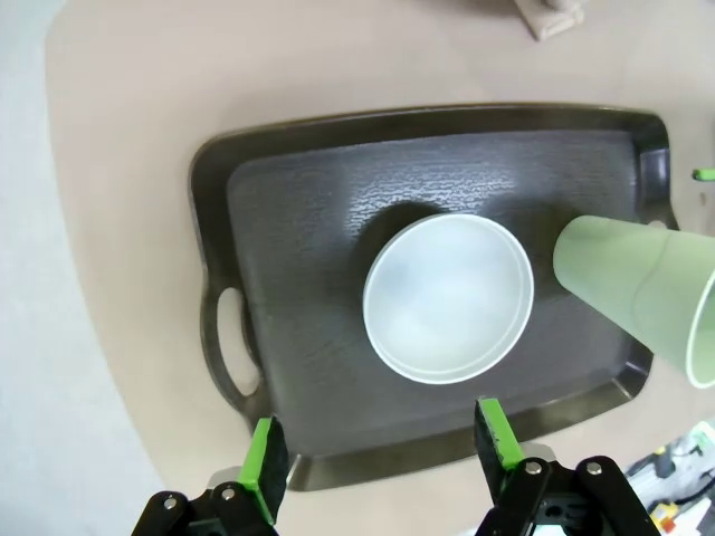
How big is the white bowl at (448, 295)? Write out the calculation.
Real size ≈ 12.8 cm
Opposite edges: (447, 214), (447, 383)
Size in pixels = 383 − 214 = 169 px
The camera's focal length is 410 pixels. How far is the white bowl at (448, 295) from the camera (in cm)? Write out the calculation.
Depth = focal length × real size / size in pixels = 410 × 12.8 / 169 = 31.1 cm
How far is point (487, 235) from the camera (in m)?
0.286
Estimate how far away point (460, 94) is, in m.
0.275
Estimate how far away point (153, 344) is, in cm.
27.3
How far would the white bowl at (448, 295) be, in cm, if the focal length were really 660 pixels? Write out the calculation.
Depth = focal length × real size / size in pixels = 660 × 12.8 / 169 = 50.0 cm
